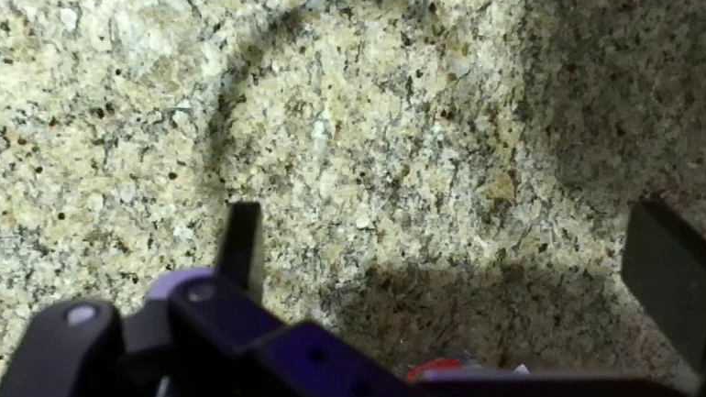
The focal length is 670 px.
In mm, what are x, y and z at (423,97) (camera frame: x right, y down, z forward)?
(46, -67, 442)

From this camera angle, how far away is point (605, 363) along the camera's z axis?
0.556 m

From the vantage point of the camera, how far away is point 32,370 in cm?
9.4

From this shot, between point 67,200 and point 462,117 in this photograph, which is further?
point 462,117

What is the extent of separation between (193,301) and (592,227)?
1.466 ft

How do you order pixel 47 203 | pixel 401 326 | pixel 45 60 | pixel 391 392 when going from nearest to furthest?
pixel 391 392 → pixel 45 60 → pixel 47 203 → pixel 401 326

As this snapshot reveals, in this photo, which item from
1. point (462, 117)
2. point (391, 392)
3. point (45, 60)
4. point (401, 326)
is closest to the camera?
point (391, 392)

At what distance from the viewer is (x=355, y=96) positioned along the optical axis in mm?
431

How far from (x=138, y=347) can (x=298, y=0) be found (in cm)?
32.5

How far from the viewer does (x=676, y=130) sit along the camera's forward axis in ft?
1.626

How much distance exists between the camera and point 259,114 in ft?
1.379

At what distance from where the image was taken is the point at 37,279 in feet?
1.400

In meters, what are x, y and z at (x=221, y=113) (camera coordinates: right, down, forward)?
(-0.082, -0.053, 0.414)

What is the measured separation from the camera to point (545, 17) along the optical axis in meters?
0.441

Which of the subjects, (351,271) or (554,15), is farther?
(351,271)

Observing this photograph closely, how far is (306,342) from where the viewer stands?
0.095 meters

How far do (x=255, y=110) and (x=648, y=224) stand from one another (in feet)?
0.987

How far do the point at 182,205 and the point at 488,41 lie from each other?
22.6 centimetres

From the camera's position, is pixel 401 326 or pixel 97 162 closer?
pixel 97 162

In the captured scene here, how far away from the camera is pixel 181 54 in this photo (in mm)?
396

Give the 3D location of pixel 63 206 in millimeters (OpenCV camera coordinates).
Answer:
(-181, 5, 413)

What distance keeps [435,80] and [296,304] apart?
0.599 feet

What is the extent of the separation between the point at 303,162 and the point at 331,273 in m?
0.085
